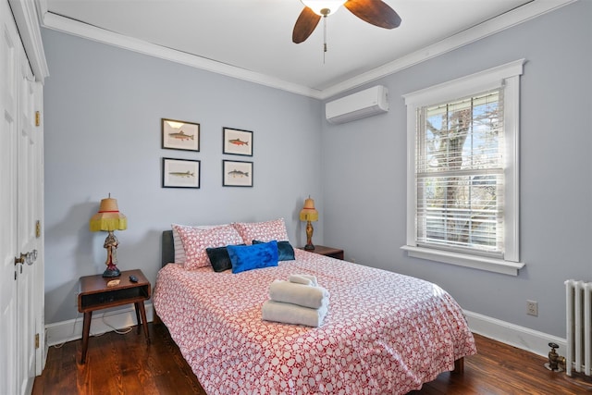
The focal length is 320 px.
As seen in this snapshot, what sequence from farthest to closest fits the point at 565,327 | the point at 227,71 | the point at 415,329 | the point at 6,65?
1. the point at 227,71
2. the point at 565,327
3. the point at 415,329
4. the point at 6,65

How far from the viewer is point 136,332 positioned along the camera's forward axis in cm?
289

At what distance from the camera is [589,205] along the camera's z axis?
2242mm

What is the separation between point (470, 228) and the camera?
2.92m

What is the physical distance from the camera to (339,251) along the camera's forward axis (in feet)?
13.1

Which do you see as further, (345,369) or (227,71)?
(227,71)

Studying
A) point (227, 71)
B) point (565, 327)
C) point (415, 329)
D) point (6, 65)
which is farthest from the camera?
point (227, 71)

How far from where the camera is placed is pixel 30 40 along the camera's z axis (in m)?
1.68

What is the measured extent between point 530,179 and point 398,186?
123cm

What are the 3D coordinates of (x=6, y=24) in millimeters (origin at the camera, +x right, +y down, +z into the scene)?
(-1237, -740, 1361)

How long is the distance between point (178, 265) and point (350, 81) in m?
2.91

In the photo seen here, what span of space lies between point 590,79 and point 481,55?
84cm

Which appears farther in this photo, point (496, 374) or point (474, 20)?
point (474, 20)

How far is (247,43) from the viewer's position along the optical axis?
10.0 ft

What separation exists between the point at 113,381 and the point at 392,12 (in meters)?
2.97

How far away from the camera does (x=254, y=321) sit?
1739 millimetres

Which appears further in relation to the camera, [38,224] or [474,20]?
[474,20]

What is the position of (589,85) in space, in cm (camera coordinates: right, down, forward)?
(206, -79, 223)

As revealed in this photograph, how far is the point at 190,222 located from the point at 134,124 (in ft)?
3.61

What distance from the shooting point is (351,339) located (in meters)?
1.63

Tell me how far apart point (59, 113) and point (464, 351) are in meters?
3.66

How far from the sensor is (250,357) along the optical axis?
5.07 ft

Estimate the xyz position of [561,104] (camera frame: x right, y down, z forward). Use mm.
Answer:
(1978, -688, 2367)
